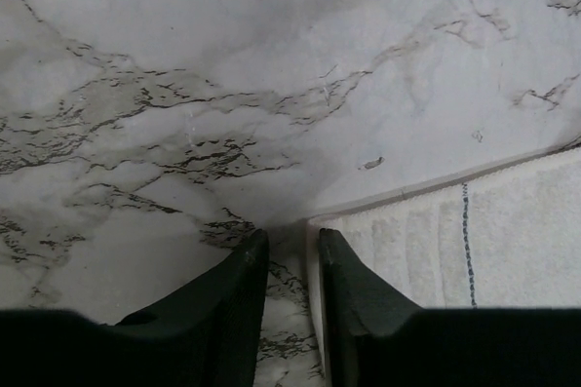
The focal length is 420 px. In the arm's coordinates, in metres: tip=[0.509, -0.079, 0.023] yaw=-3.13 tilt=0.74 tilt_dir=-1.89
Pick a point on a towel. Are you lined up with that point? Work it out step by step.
Towel: pixel (579, 210)
Spot straight below the gripper: (288, 233)
Error right in the image ≈ 0.138 m
Error up in the image ≈ -0.001 m
Image right, in the arm's axes = (cos(yaw), sin(yaw)) = (cos(-3.13), sin(-3.13)) = (-1.000, -0.012)
Image up, in the arm's axes = (-sin(yaw), cos(yaw)) = (0.012, -1.000)
Move = error right × image right + error up × image up = 0.138 × (-1.000, -0.012) + (-0.001) × (0.012, -1.000) = (-0.138, -0.001) m
Target = tip + move = (0.509, -0.079) + (-0.138, -0.001) = (0.371, -0.080) m
Distance to move = √((-0.138)² + (-0.001)²) = 0.138 m
Lined up (within 0.02 m)? 0.138 ≥ 0.02, so no
